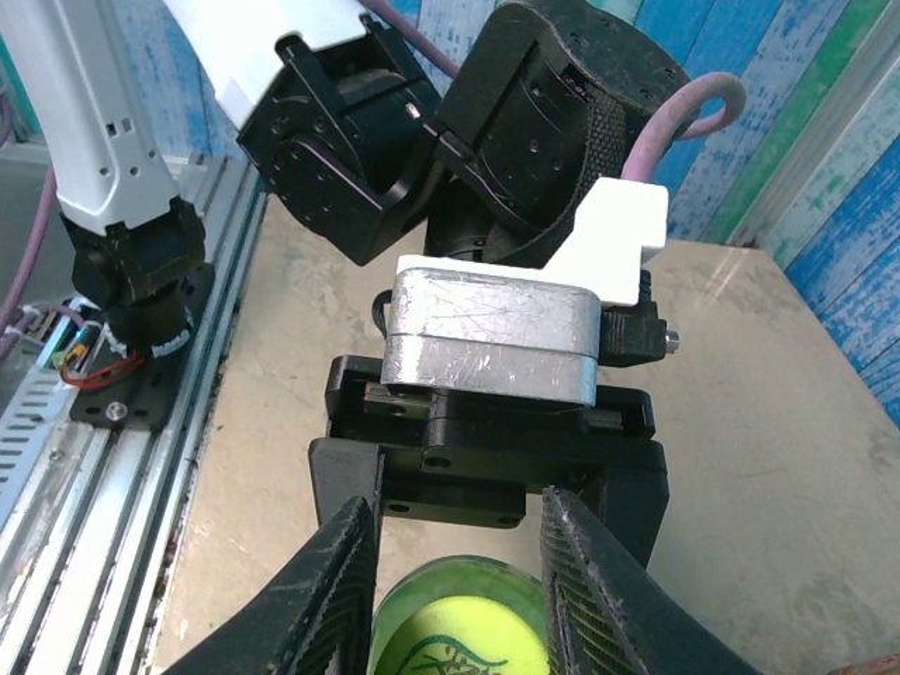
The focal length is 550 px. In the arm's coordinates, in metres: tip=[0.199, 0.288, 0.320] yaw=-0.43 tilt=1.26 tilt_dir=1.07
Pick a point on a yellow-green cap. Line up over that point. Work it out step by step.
Yellow-green cap: pixel (457, 647)
Going straight down, the gripper lands: below the picture
Error right in the picture ≈ 0.001 m
Error up in the picture ≈ -0.018 m (measured parallel to the ground, though from here the point appears above the landing spot)
Picture right, in the arm's axes = (cos(yaw), sin(yaw)) = (cos(-0.43), sin(-0.43)) = (0.909, -0.417)
Picture up, in the arm's axes = (-sin(yaw), cos(yaw)) = (0.417, 0.909)
Move = error right · picture right + error up · picture up = 0.001 · (0.909, -0.417) + (-0.018) · (0.417, 0.909) = (-0.007, -0.017) m
New position = tip + move = (0.199, 0.288) + (-0.007, -0.017) = (0.192, 0.271) m
Length of the move = √((-0.007)² + (-0.017)²) = 0.018 m
Already lined up (within 0.02 m)? 0.018 < 0.02, so yes
